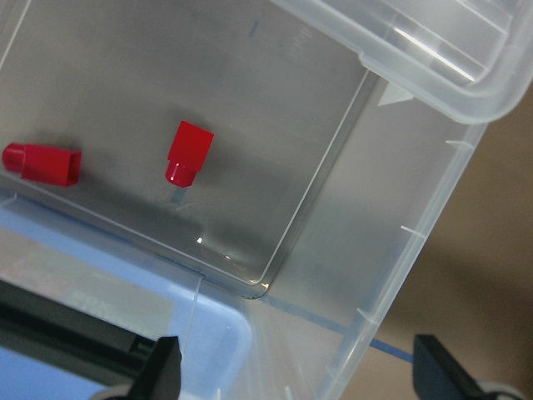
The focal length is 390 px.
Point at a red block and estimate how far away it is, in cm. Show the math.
Pixel: (47, 164)
Endpoints: (38, 181), (43, 146)
Size in the image = √((43 - 38)² + (181 - 146)²) = 35 px
Actual size ≈ 3.1 cm
Depth = focal length × actual size / size in the image = 390 × 3.1 / 35 = 34.5 cm
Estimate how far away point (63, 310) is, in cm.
22.4
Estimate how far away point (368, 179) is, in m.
0.34
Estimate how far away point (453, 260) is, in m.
0.44
